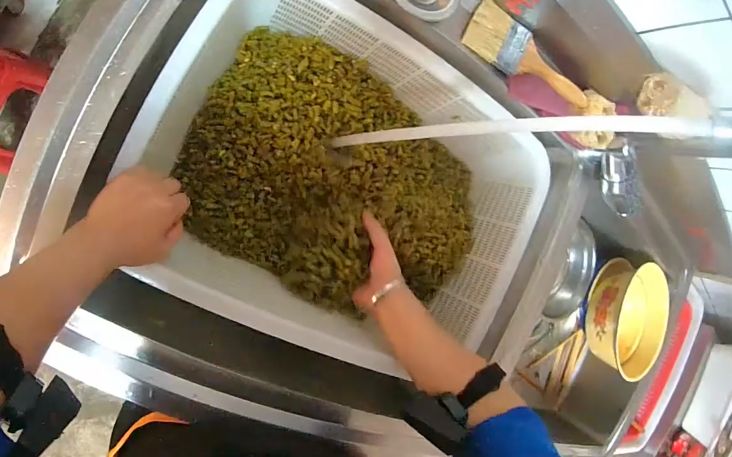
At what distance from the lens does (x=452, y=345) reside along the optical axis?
0.396m

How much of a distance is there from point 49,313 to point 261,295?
0.255 m

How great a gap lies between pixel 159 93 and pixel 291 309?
0.921ft

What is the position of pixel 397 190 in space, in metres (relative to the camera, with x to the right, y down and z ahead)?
(0.040, -0.048, 0.499)

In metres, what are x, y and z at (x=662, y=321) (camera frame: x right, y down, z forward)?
(0.704, 0.209, 0.707)

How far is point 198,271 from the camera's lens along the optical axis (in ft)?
1.354

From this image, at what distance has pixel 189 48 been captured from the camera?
12.71 inches

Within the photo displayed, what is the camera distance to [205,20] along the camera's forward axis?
0.325 metres

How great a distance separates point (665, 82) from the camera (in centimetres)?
33.7

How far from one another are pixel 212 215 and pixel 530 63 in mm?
418

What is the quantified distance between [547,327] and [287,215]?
2.047 feet

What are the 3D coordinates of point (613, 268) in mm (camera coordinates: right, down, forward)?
(556, 83, 749)

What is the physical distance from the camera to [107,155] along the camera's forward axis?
0.298 m

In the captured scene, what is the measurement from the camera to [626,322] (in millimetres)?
743

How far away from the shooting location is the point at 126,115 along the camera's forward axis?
0.299 m

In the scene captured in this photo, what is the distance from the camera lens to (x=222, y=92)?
1.399ft
